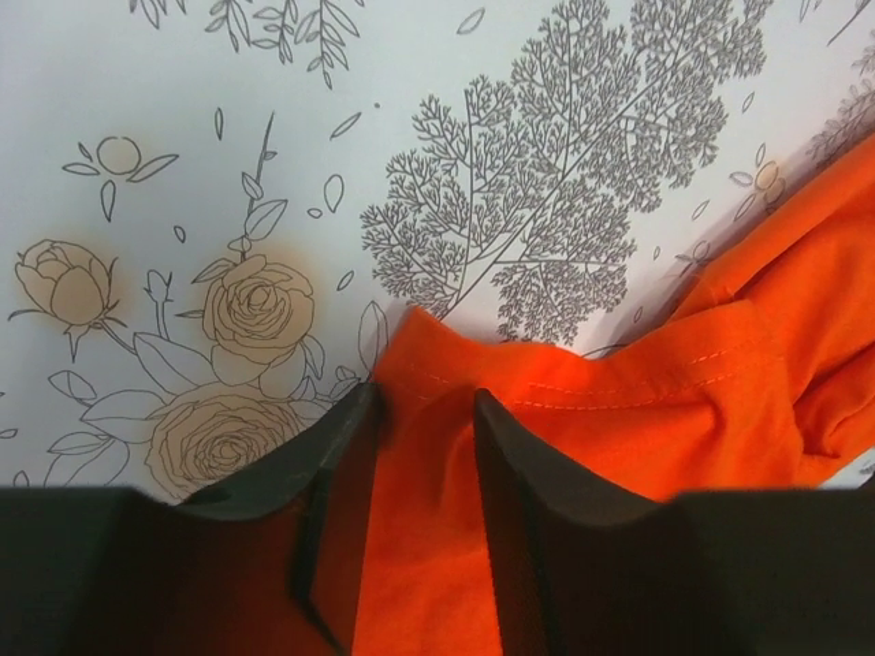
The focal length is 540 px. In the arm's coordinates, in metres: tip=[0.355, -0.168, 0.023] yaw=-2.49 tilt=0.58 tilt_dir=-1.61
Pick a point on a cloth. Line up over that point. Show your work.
Cloth: at (748, 392)
Spot straight below the gripper: (421, 397)
Gap right in the picture ≈ 0.092 m
Gap up in the picture ≈ -0.003 m
Picture right, in the arm's axes = (cos(yaw), sin(yaw)) = (cos(-2.49), sin(-2.49)) = (-0.795, -0.606)
Picture up, in the arm's axes = (-sin(yaw), cos(yaw)) = (0.606, -0.795)
Move = gap right * picture right + gap up * picture up = 0.092 * (-0.795, -0.606) + (-0.003) * (0.606, -0.795) = (-0.075, -0.053) m
Goal = tip + move = (0.355, -0.168) + (-0.075, -0.053) = (0.280, -0.221) m
Distance to move = sqrt((-0.075)^2 + (-0.053)^2) = 0.092 m
Already lined up (within 0.02 m)? 0.092 >= 0.02, so no
